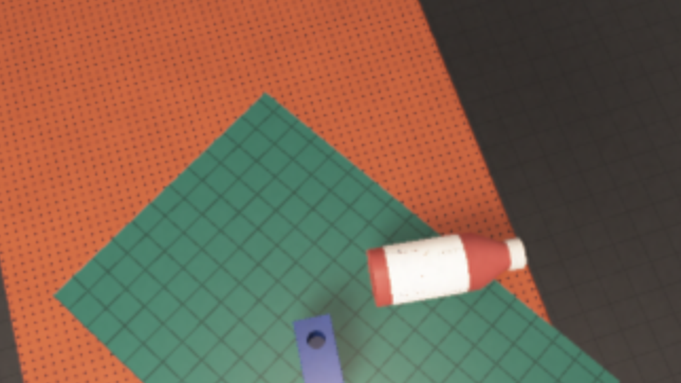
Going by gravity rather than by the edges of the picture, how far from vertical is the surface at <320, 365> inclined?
Approximately 90°
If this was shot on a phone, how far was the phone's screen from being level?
Approximately 23°
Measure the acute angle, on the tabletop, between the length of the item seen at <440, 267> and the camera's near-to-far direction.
Approximately 83°
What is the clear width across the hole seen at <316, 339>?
Approximately 0.7 inches
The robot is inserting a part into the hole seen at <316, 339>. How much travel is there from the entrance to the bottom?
Approximately 1.0 inches
